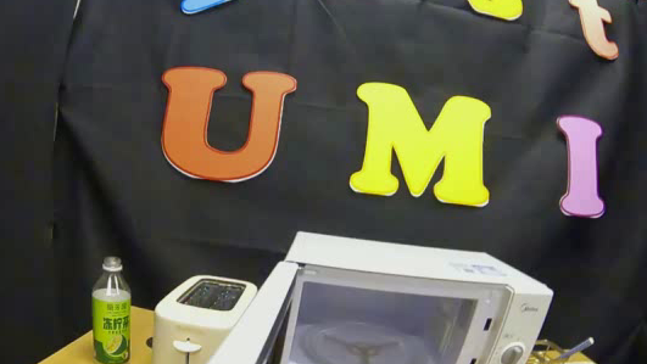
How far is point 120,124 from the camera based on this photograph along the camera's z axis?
0.793 m

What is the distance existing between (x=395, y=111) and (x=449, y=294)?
522 millimetres

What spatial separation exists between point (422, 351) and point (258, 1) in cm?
94.2

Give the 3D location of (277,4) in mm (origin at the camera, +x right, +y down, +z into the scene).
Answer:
(-92, -506, 879)

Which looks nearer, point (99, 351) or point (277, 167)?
point (99, 351)

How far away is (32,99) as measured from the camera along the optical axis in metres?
0.665

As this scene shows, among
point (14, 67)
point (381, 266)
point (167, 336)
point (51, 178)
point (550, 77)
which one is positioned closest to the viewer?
point (167, 336)

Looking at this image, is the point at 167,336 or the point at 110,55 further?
the point at 110,55

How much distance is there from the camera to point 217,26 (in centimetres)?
85.7

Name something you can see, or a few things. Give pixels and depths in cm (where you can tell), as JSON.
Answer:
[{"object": "white toaster", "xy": [196, 330], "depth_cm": 43.7}, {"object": "white microwave", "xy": [431, 307]}, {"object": "green-labelled bottle", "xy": [111, 315], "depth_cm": 47.3}, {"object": "glass turntable", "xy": [364, 350]}]

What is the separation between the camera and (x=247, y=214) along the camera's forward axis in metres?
0.837

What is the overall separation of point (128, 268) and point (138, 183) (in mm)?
234

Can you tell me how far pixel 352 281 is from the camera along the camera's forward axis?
50.0 cm

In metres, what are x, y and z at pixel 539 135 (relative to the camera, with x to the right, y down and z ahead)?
(0.567, -0.145, 0.901)

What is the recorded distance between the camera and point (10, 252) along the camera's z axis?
2.056 ft

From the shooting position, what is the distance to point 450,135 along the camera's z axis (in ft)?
2.926

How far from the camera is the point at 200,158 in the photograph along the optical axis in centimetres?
82.8
